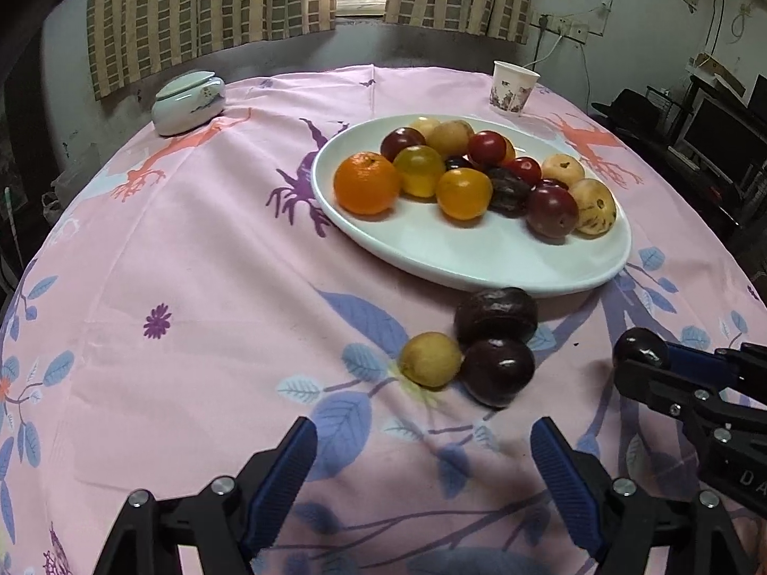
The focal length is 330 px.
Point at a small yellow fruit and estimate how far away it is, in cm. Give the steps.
Location: (430, 358)
Edge pixels: (404, 346), (457, 372)
Apparent span = sqrt((457 - 404)^2 + (372 - 346)^2) = 59 px
Physical span: about 2.7 cm
Depth = focal length * physical span / apparent span = 330 * 2.7 / 59 = 15.1 cm
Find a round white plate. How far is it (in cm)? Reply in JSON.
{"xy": [495, 253], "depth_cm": 21.3}
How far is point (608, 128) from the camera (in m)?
0.972
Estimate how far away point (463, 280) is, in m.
0.158
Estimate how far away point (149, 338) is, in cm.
15.3
